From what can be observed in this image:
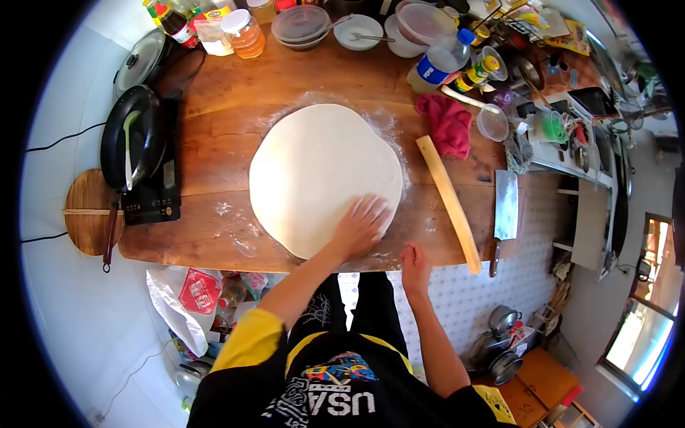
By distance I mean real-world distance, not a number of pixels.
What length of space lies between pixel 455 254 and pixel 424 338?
0.289 metres

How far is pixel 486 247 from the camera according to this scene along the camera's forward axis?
594 mm

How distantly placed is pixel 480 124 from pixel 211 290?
1.158m

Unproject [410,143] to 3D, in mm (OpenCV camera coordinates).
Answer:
(139, -190, 518)

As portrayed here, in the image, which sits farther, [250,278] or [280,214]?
[250,278]

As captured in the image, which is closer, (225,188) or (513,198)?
(225,188)

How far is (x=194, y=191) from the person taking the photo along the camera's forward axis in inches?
18.85

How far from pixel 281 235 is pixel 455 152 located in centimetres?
49.2

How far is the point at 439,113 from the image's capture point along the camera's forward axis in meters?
0.500

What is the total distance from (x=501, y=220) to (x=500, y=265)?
107.5cm

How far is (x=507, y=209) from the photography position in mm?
584

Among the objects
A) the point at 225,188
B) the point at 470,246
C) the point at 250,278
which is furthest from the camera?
the point at 250,278

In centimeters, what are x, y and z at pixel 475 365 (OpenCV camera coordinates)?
(108.7, 132.9, 143.8)

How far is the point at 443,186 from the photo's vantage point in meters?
0.515

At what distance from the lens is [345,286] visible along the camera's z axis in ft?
4.259

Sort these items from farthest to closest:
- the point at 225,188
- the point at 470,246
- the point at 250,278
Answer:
the point at 250,278 > the point at 470,246 > the point at 225,188

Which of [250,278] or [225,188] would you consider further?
[250,278]

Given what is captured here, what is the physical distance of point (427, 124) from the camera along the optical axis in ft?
1.667

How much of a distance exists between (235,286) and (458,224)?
1.118m

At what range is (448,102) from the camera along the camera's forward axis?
499 millimetres

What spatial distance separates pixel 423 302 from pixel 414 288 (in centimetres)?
3.6

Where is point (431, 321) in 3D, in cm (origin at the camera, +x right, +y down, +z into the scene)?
(15.0, 20.4, 38.4)

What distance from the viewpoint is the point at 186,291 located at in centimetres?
65.9
